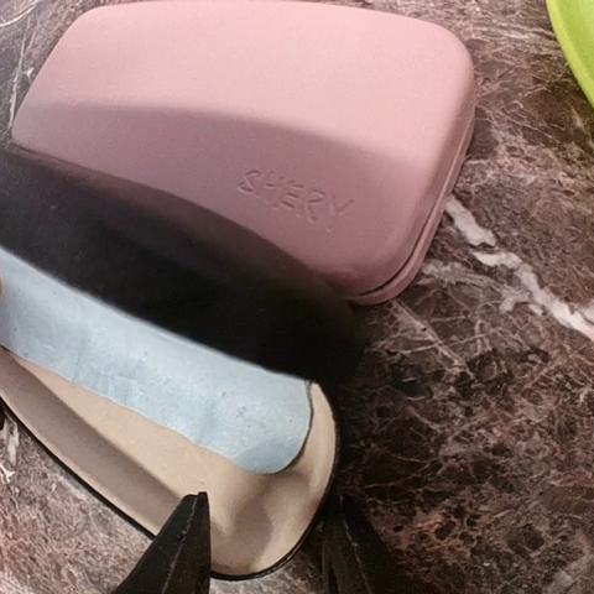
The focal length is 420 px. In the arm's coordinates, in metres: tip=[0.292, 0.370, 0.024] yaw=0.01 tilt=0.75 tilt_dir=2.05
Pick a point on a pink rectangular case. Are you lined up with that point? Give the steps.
Pink rectangular case: pixel (250, 137)
Going straight down, the gripper lands at: (268, 511)
Gap right in the image ~ 0.006 m, ignoring height (the point only appears left of the landing spot because of the viewpoint)
Gap up in the image ~ 0.085 m
Image right, in the arm's axes = (cos(yaw), sin(yaw)) = (cos(0.01), sin(0.01)) = (1.000, 0.010)
Image up, in the arm's axes = (-sin(yaw), cos(yaw)) = (-0.010, 1.000)
Move = gap right * image right + gap up * image up = 0.006 * (1.000, 0.010) + 0.085 * (-0.010, 1.000) = (0.005, 0.085) m
Target = tip + move = (0.292, 0.370) + (0.005, 0.085) = (0.297, 0.455) m
Distance to move = sqrt(0.005**2 + 0.085**2) = 0.085 m
Lined up (within 0.02 m)? 0.085 >= 0.02, so no
